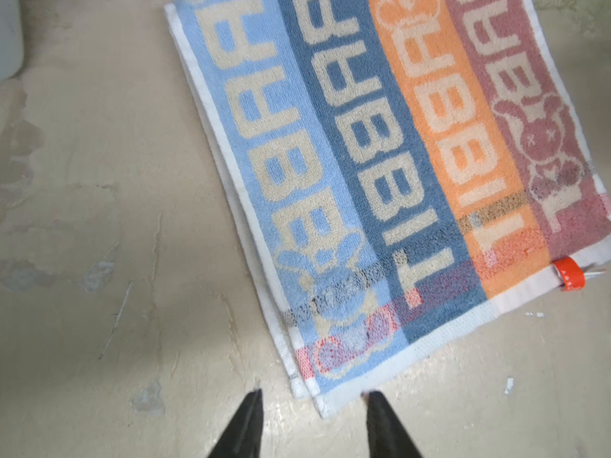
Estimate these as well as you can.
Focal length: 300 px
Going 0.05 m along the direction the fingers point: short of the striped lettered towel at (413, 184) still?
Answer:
yes
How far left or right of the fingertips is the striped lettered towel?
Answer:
right 0.069 m
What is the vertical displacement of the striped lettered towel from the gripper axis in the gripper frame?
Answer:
up 0.012 m
